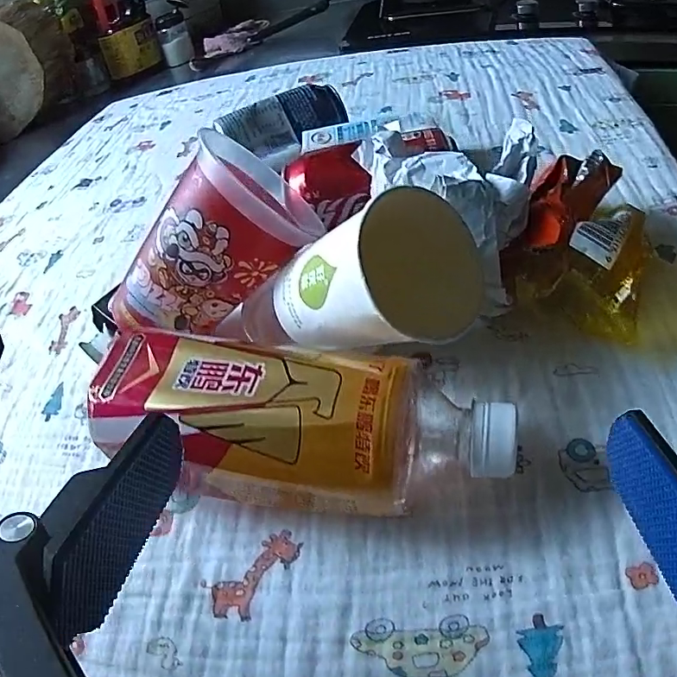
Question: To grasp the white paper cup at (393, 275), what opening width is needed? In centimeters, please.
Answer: Roughly 5.6 centimeters.

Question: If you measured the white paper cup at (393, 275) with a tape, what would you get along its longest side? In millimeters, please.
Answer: Maybe 97 millimeters.

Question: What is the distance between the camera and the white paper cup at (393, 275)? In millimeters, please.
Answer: The white paper cup at (393, 275) sits about 208 millimeters away.

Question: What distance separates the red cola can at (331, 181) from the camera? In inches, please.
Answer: It's 12.9 inches away.

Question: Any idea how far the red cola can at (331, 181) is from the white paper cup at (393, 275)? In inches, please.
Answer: Estimated: 5.4 inches.

